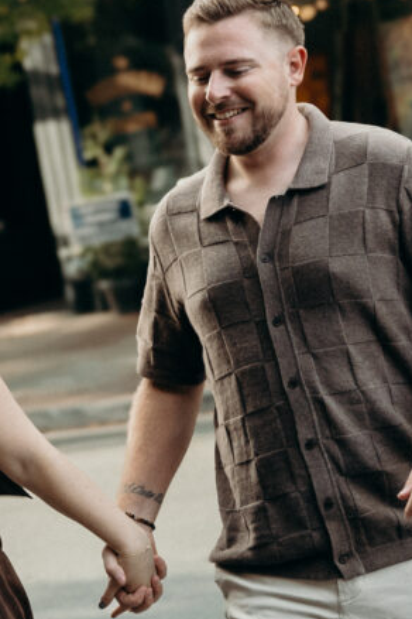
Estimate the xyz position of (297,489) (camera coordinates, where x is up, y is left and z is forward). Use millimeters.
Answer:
(-338, -171, 3382)

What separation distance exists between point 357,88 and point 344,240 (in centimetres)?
1643

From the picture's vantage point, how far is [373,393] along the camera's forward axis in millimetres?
3379

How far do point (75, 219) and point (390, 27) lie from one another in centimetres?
395

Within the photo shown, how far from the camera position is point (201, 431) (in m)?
11.7

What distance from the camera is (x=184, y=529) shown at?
28.7ft

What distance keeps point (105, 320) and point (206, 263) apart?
616 inches

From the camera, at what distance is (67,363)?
51.3ft

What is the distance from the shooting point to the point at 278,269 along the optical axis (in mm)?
3413

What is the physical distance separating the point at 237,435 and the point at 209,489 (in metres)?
6.17

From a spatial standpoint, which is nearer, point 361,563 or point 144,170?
point 361,563

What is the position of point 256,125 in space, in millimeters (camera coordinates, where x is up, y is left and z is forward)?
(350, -95, 3425)

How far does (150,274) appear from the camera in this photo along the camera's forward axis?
3810mm

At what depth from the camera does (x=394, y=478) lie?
3376mm

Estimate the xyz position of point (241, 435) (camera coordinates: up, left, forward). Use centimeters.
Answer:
(-24, -7, 347)

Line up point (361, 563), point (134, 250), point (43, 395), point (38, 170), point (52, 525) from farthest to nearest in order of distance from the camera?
point (38, 170) → point (134, 250) → point (43, 395) → point (52, 525) → point (361, 563)

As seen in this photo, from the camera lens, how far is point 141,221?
19.5 metres

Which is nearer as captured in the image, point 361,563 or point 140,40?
point 361,563

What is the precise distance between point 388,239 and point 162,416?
677 millimetres

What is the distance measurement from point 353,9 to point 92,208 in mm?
3521

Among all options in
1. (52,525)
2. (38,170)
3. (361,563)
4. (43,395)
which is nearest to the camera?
(361,563)

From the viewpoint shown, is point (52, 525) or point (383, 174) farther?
point (52, 525)

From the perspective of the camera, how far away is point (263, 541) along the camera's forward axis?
3396mm
